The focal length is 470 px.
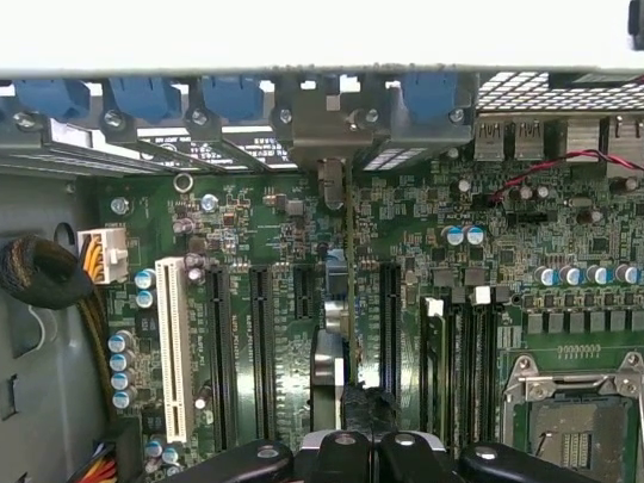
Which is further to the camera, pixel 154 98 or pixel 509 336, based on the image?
pixel 509 336

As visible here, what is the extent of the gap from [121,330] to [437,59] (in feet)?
0.68

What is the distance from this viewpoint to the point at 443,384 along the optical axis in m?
0.23

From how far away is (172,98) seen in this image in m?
0.10

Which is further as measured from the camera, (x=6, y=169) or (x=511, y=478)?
(x=6, y=169)

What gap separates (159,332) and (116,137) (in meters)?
0.13

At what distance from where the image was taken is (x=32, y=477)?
7.15 inches

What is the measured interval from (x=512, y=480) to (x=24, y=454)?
176 millimetres

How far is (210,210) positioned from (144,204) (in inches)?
1.21

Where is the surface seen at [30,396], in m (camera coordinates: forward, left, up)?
(0.182, 0.112, -0.060)

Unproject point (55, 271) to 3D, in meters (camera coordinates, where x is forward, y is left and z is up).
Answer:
(0.180, 0.100, -0.011)

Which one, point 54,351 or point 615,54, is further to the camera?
point 54,351

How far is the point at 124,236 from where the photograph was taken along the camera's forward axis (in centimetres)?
22.3

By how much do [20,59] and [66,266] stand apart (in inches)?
5.27

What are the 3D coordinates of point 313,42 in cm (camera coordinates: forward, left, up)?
(7.2, 0.1, 3.0)

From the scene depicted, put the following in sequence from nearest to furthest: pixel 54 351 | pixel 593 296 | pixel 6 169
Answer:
pixel 6 169
pixel 54 351
pixel 593 296

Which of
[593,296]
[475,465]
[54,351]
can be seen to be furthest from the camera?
[593,296]

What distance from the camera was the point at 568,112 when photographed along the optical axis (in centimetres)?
18.5

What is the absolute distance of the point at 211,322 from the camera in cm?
22.7

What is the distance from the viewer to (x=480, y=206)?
0.22 metres

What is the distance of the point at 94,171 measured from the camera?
18.5cm

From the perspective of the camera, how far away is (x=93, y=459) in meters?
0.20
